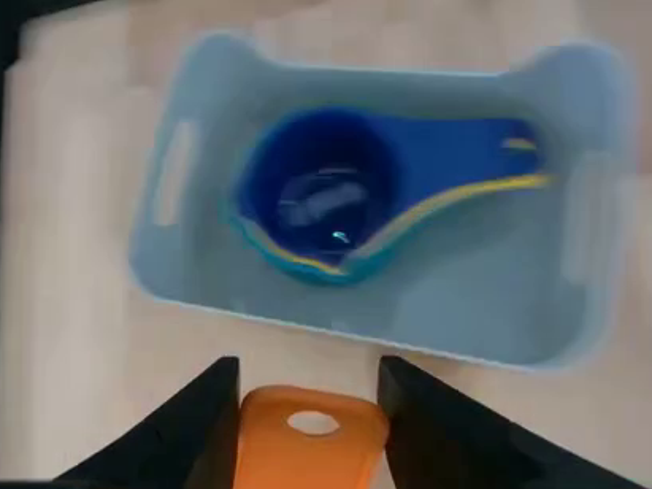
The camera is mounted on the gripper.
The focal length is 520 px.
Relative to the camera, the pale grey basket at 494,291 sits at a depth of 26.5 cm.
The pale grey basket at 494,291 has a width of 13.5 cm.
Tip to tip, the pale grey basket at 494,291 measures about 20.0 cm.
